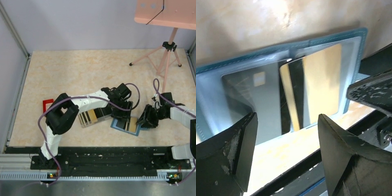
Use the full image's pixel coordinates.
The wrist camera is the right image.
(1) Relative to the gripper, how far over to the left or right is the dark grey card at <260, 99>?
Solution: For the dark grey card at <260, 99>: 21 mm left.
(2) Estimate how far from the lens the dark grey card at <260, 99> is.
Solution: That's 152 mm.
